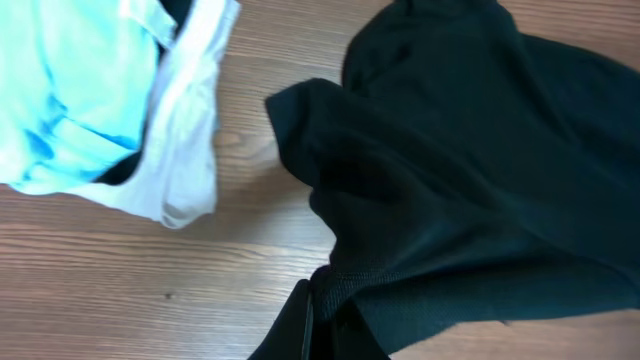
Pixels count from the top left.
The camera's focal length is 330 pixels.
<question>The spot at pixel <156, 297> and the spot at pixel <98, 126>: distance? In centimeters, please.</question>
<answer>21.6 centimeters</answer>
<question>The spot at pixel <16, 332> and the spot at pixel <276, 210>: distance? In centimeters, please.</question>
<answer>29.7 centimeters</answer>
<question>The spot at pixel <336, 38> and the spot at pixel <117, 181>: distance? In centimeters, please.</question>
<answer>27.5 centimeters</answer>
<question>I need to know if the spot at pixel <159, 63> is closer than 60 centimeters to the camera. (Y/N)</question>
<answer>Y</answer>
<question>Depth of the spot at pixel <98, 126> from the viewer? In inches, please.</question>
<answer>8.9 inches</answer>
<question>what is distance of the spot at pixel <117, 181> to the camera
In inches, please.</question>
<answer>11.1 inches</answer>
